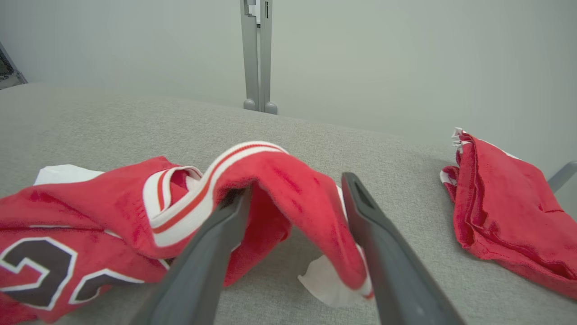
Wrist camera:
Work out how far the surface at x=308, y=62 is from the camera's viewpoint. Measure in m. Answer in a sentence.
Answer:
Measured from the camera, the surface at x=308, y=62 is 0.593 meters away.
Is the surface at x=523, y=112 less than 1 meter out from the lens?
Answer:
Yep.
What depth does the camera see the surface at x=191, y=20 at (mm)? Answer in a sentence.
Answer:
The depth of the surface at x=191, y=20 is 588 millimeters.
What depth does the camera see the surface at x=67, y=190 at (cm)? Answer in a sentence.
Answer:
The surface at x=67, y=190 is at a depth of 14.3 centimeters.
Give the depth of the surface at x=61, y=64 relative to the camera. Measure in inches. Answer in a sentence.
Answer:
From the lens, the surface at x=61, y=64 is about 30.1 inches away.
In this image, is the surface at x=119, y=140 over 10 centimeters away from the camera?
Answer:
Yep.
